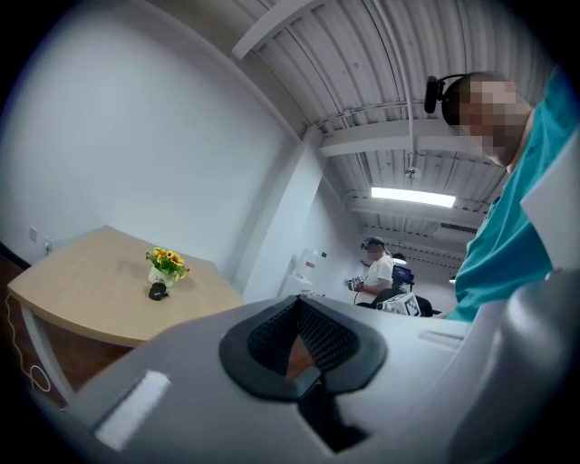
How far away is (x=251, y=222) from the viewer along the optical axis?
150.0 centimetres

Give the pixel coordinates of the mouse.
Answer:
(158,291)

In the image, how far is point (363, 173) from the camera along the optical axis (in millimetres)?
2268

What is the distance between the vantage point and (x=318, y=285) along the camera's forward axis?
3.02 m

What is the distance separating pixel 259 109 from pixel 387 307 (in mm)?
1966

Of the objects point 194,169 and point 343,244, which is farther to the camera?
point 343,244

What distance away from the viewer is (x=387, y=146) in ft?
4.05

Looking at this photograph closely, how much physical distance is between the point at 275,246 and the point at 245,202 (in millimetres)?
581

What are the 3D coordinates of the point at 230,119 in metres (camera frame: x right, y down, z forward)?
(-0.608, -1.111, 1.063)

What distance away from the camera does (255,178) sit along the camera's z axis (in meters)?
1.43

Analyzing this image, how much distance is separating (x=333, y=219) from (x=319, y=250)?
789mm

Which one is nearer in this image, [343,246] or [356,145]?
[356,145]

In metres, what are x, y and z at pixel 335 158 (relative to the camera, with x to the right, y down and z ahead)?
(0.784, -1.321, 2.236)

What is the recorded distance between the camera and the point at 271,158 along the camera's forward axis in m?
1.52

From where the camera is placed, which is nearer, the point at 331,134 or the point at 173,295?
the point at 173,295

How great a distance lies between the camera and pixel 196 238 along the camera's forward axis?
1090 mm

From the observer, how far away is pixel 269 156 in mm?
1494

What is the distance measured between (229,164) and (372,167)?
223.1 cm
